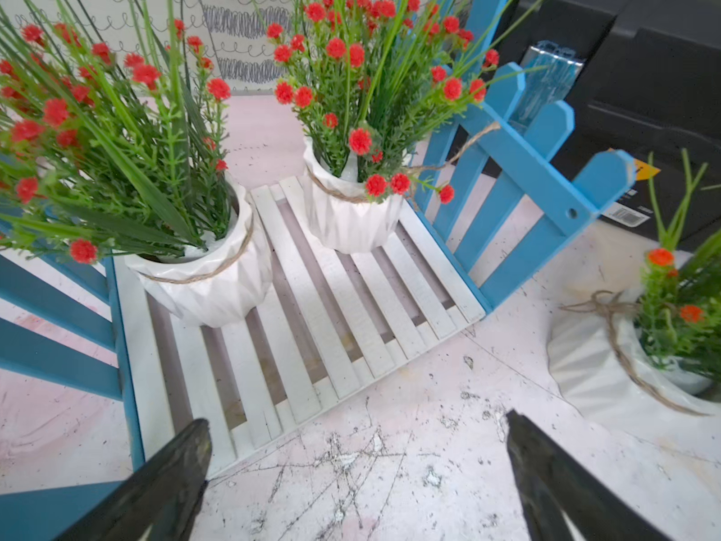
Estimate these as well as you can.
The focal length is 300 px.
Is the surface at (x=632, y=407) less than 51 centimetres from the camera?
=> yes
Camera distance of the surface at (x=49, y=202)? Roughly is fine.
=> 11 centimetres
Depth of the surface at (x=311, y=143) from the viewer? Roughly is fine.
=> 23 centimetres
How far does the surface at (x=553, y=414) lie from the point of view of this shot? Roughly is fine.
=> 25 centimetres
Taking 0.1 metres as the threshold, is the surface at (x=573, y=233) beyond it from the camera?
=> yes
